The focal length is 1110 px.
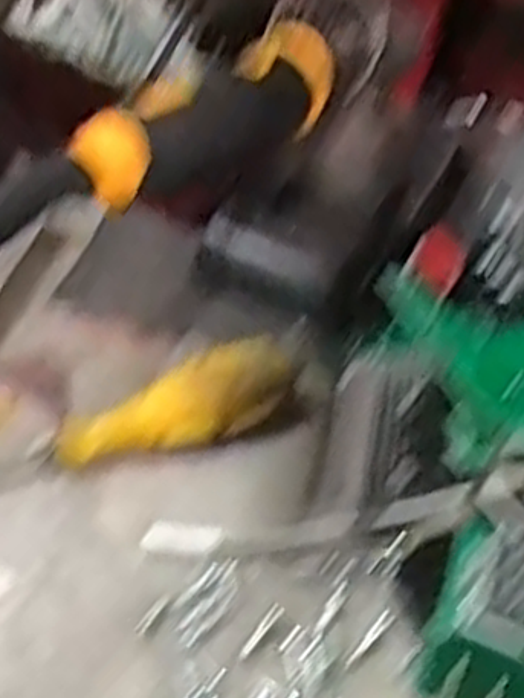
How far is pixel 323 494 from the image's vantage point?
0.323m

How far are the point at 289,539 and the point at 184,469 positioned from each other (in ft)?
0.136

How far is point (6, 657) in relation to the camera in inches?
11.68

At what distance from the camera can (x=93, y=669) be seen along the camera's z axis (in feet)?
0.964

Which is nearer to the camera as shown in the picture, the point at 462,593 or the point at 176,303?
the point at 462,593

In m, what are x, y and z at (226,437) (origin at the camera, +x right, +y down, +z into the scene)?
(-0.011, 0.028, 0.343)

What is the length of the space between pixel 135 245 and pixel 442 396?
5.15 inches

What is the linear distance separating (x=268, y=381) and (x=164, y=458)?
0.040m

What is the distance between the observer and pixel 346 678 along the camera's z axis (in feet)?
0.968

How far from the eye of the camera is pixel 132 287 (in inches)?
15.16

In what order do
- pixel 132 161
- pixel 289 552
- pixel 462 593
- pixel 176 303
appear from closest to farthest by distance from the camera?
pixel 132 161
pixel 462 593
pixel 289 552
pixel 176 303

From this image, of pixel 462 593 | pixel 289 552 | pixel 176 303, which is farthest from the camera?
pixel 176 303

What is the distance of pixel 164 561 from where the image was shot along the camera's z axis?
318mm

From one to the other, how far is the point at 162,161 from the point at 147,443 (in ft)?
0.350

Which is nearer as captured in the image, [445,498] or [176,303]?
[445,498]

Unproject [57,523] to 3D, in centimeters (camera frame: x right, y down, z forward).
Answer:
(-6.2, 5.2, 32.8)

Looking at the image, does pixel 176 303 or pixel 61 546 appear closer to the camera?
pixel 61 546

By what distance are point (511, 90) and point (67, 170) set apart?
255 millimetres

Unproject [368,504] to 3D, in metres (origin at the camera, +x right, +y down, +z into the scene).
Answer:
(0.031, 0.045, 0.318)

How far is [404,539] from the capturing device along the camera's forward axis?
0.319 meters

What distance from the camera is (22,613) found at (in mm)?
306

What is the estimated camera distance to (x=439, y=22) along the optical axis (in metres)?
0.432

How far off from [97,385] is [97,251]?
0.172 feet
